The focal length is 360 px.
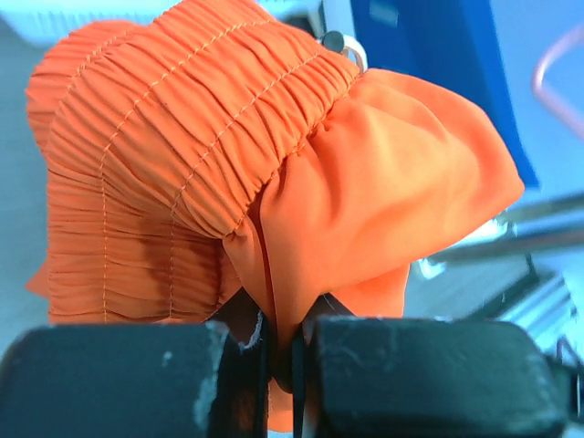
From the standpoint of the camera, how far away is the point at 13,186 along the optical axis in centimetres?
33.4

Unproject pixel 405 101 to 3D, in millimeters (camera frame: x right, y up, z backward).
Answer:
(40, 43, -127)

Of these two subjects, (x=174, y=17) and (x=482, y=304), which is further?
(x=482, y=304)

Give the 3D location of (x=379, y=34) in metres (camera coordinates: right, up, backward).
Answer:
(0.096, 0.208, -0.397)

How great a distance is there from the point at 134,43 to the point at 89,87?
0.057 feet

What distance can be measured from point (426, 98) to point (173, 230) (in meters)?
0.108

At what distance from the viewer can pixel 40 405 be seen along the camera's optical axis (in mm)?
29

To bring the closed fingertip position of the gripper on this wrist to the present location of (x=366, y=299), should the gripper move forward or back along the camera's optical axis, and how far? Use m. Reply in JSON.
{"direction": "back", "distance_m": 0.032}

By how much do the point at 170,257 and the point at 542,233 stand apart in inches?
13.56

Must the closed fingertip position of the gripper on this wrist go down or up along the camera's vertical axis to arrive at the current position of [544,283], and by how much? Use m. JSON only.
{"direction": "down", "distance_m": 0.101}

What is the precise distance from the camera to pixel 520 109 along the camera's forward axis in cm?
65.5

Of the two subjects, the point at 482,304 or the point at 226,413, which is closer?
the point at 226,413

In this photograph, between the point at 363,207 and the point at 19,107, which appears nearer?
the point at 363,207

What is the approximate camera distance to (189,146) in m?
0.092

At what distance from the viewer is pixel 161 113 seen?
0.093 metres

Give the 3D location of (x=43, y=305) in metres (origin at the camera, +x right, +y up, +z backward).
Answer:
(-0.228, -0.077, -0.324)

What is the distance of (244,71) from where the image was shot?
10.2cm

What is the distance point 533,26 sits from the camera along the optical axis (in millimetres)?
603

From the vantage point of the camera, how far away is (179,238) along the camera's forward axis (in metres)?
0.117

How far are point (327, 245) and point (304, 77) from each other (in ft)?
0.171

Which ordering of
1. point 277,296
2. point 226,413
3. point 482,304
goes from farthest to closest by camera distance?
point 482,304 → point 277,296 → point 226,413

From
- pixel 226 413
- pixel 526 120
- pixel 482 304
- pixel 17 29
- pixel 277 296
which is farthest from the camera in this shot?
pixel 526 120

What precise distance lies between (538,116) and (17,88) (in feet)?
2.527

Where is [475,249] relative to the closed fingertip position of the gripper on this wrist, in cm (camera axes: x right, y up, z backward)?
(20.3, -1.3, -23.8)

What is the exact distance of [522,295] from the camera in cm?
63.7

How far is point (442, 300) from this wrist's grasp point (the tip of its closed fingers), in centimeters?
46.7

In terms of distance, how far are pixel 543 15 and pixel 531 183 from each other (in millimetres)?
320
